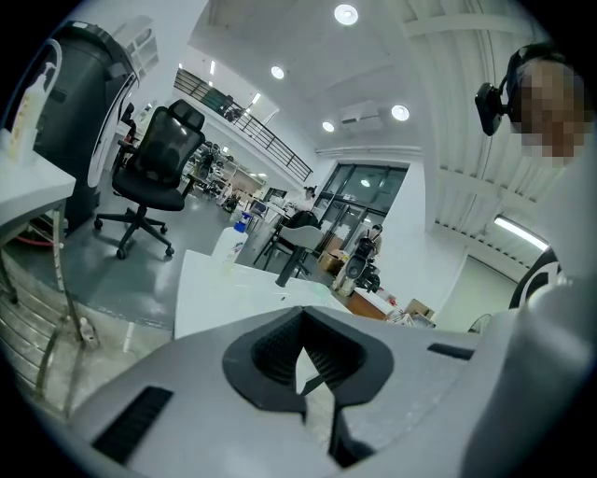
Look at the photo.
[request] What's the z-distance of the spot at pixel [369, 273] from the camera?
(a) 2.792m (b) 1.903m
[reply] (a) 2.792m
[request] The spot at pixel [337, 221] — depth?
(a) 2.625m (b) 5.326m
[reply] (b) 5.326m
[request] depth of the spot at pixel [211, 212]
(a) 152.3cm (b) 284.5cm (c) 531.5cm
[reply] (b) 284.5cm
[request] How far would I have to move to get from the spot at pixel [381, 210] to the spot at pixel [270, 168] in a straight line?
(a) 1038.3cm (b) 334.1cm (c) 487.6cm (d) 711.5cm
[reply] (c) 487.6cm
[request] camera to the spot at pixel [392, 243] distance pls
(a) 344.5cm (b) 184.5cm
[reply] (a) 344.5cm
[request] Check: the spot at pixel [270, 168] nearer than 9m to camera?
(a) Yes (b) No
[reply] (a) Yes
